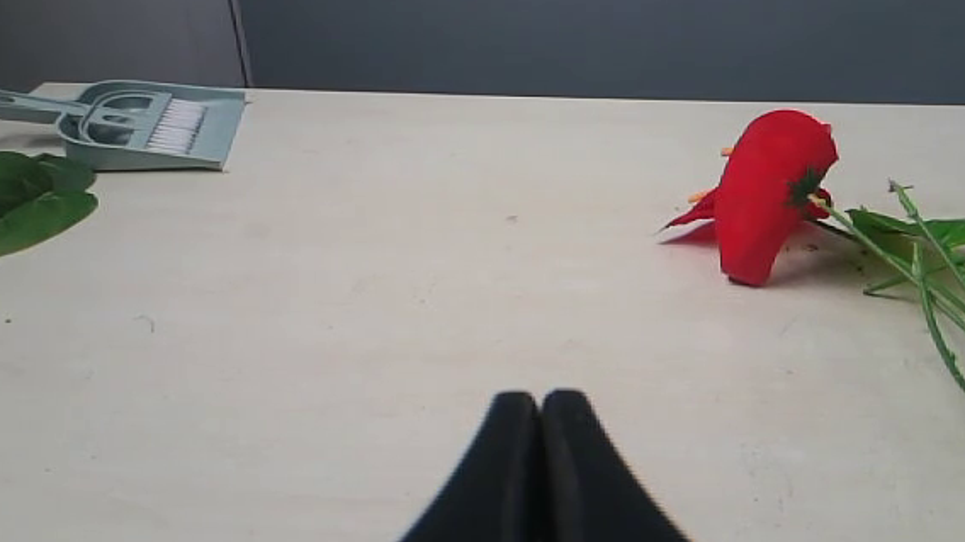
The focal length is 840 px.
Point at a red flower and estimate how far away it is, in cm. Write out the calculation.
Pixel: (775, 191)
Edge pixels: (721, 258), (826, 123)
Apparent span = √((826 - 721)² + (258 - 123)²) = 171 px
True span ≈ 9.0 cm
Distance = focal length · true span / apparent span = 840 · 9.0 / 171 = 44.2 cm
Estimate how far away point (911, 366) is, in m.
0.41
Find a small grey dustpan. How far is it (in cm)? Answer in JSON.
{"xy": [150, 128], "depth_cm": 60.3}
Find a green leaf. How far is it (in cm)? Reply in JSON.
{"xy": [34, 208], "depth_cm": 51.8}
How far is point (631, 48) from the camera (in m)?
0.96
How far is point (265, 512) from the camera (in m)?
0.33
